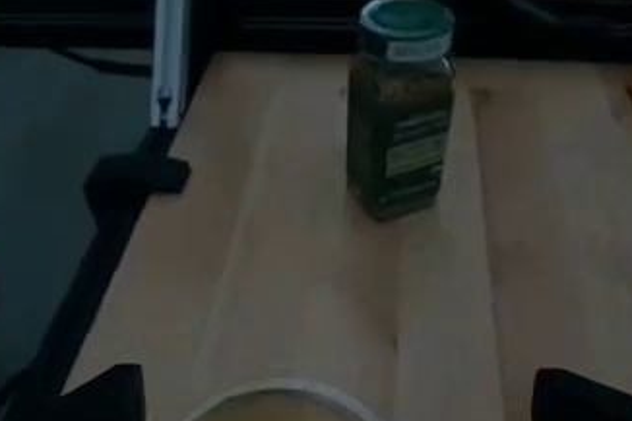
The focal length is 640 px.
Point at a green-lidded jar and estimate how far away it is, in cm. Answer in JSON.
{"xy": [398, 117], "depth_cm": 30.6}
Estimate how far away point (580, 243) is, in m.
0.337
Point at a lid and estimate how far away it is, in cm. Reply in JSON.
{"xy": [404, 20], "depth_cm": 29.1}
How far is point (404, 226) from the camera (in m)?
0.352
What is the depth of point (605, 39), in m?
0.457
